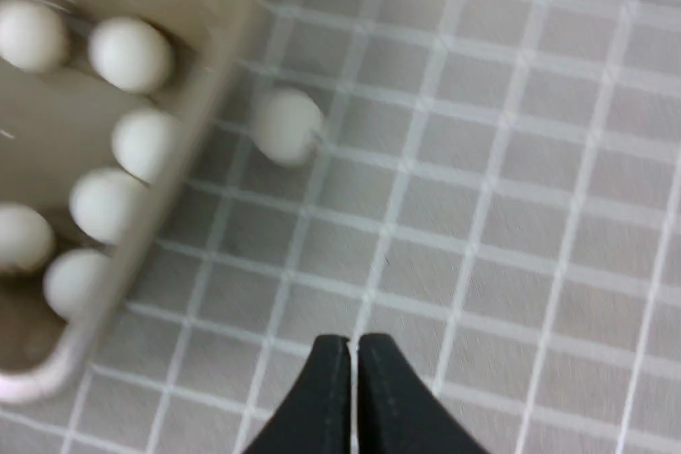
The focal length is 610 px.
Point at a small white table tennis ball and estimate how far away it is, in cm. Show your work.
Location: (130, 49)
Opposite edges: (109, 82), (151, 26)
Size in pixels = √((151 − 109)² + (82 − 26)²) = 70 px
Actual size ≈ 4.0 cm
Depth = focal length × actual size ÷ size in pixels = 610 × 4.0 ÷ 70 = 34.9 cm
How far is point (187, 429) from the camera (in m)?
0.342
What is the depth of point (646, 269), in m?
0.323
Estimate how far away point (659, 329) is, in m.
0.318
